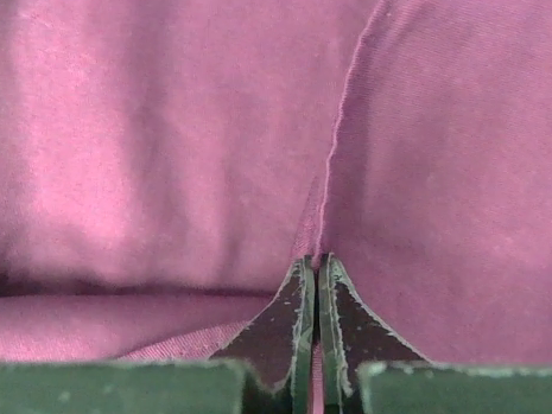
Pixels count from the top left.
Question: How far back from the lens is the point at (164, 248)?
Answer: It's roughly 16.7 cm from the lens.

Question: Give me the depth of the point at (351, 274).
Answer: Around 16.8 cm.

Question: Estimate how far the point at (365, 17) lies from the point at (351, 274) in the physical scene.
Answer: Best guess: 8.1 cm.

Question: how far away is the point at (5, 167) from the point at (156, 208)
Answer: roughly 4.5 cm

